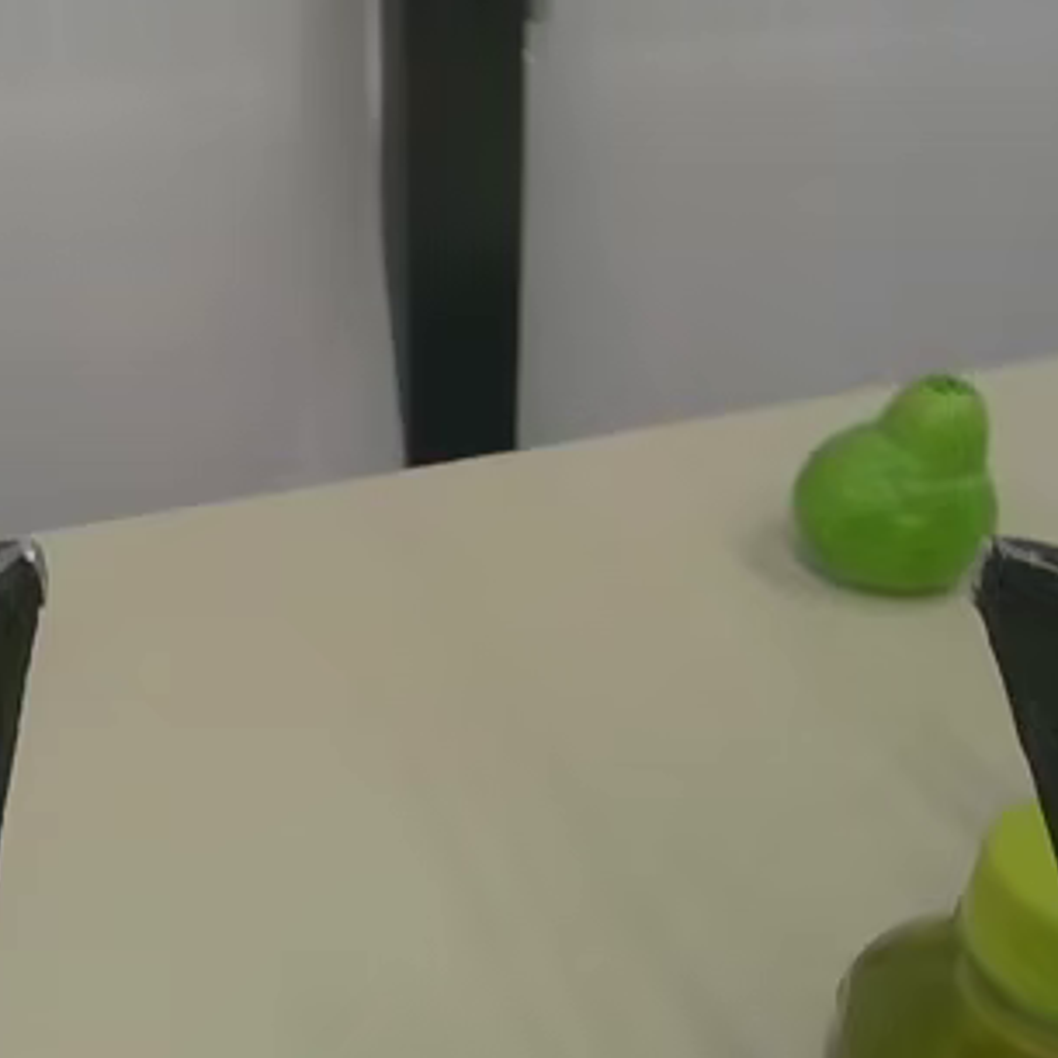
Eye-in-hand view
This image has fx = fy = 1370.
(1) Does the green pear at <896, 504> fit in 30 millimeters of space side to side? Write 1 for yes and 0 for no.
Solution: 0
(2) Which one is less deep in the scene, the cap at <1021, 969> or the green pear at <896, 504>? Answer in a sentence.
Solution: Of the two, the cap at <1021, 969> and the green pear at <896, 504>, the one nearest the camera is the cap.
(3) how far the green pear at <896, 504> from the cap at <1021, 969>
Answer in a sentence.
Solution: The vector from the green pear at <896, 504> to the cap at <1021, 969> has a length of 33.8 centimeters.
